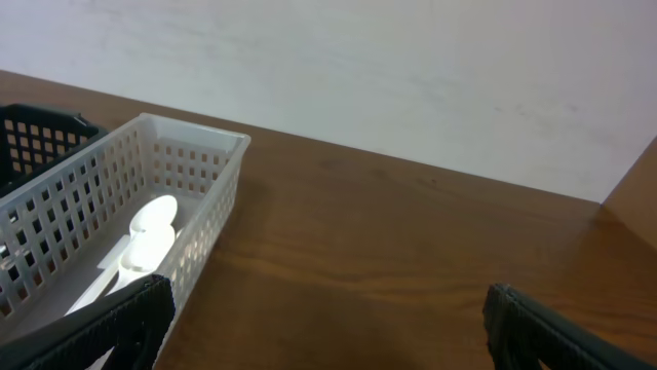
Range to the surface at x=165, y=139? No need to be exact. 0.36 metres
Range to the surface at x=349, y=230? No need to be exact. 0.40 metres
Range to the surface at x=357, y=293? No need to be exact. 0.32 metres
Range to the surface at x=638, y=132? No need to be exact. 0.58 metres
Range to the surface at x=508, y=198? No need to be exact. 0.58 metres
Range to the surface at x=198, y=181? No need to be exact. 0.38 metres
